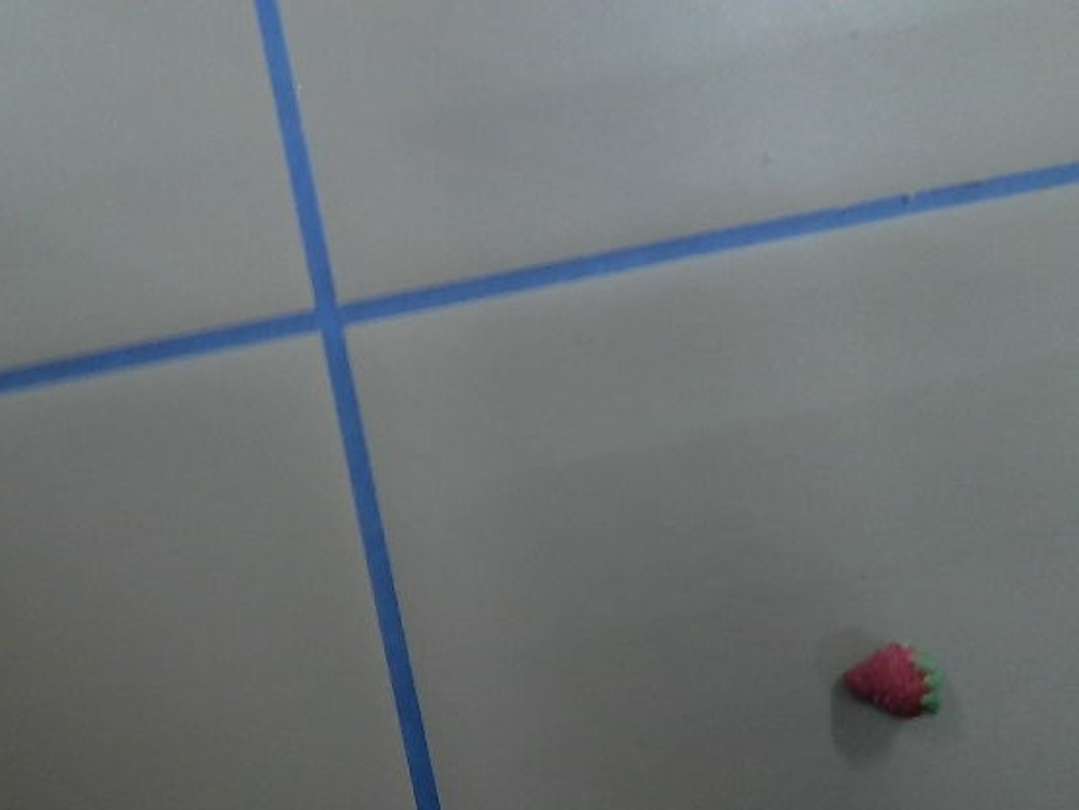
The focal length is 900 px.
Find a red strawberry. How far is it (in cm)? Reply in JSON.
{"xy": [899, 680], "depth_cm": 36.8}
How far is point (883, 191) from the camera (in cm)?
40.8
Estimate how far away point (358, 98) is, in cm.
39.8
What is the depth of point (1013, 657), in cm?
39.9
